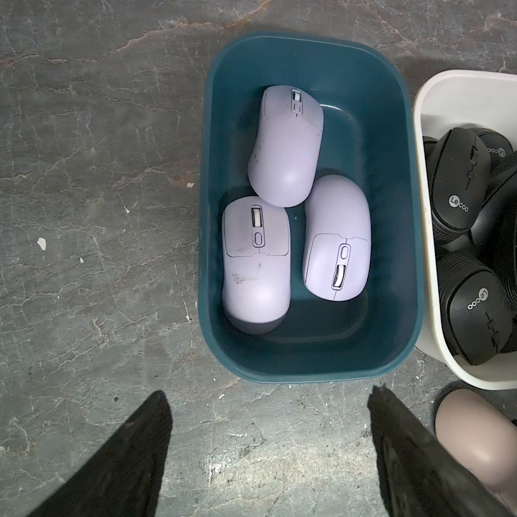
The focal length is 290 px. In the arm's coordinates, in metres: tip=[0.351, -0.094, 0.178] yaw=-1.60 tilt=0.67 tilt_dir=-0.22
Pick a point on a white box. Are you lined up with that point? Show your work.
White box: at (507, 90)
Spot straight below the gripper: (245, 349)
Offset right in the image ≈ 0.238 m
Offset up in the image ≈ 0.214 m
Image right, in the arm's axes = (cos(yaw), sin(yaw)) = (cos(-1.60), sin(-1.60)) = (-0.029, -1.000)
Image up, in the arm's axes = (-sin(yaw), cos(yaw)) = (1.000, -0.029)
Move = offset right × image right + offset up × image up = 0.238 × (-0.029, -1.000) + 0.214 × (1.000, -0.029) = (0.207, -0.244) m
Goal = tip + move = (0.351, -0.094) + (0.207, -0.244) = (0.558, -0.338) m
Length of the move = √(0.207² + (-0.244)²) = 0.320 m
Lined up (within 0.02 m)? 0.320 ≥ 0.02, so no
